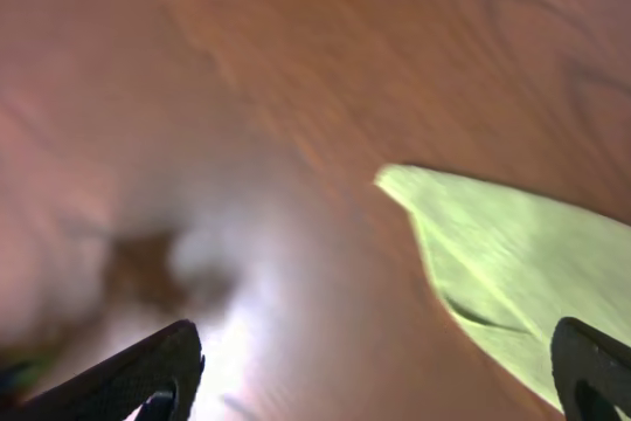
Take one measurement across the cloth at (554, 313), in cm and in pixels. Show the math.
Real size ~ 16.6 cm
Endpoints: (532, 389), (585, 211)
Apparent size = sqrt((585 - 532)**2 + (389 - 211)**2) = 186 px
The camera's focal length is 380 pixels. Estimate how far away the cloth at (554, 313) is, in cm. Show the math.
Depth = focal length * real size / apparent size = 380 * 16.6 / 186 = 33.9 cm
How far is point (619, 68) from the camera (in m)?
0.350
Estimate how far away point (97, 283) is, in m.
0.373
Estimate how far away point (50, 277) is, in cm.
37.8
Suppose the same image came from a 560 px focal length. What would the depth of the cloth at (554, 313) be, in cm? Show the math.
Depth = focal length * real size / apparent size = 560 * 16.6 / 186 = 50.0 cm
